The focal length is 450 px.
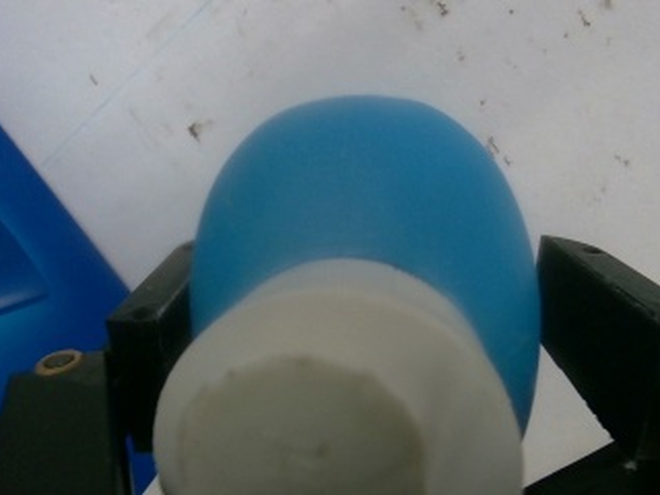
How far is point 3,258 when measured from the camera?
191 millimetres

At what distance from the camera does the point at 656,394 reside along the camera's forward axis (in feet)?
0.227

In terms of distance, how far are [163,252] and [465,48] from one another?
0.180 meters

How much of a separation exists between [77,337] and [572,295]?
0.200 meters

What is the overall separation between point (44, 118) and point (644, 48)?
289 millimetres

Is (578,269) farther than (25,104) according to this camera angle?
No

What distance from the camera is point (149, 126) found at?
0.748ft

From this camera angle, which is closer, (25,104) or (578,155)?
(578,155)

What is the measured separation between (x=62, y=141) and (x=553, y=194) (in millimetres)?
248

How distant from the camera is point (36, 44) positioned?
0.227m

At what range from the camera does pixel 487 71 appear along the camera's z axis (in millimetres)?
199

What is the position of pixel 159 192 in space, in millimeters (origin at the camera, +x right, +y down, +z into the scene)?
(-88, -28, 234)

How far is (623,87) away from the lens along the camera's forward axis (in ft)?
0.632

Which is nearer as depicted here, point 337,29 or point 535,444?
point 337,29

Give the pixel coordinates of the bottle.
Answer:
(368, 207)

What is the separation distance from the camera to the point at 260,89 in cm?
21.6

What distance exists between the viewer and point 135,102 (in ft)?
0.743

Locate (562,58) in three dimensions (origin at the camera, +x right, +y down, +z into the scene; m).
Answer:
(0.102, -0.083, 0.194)
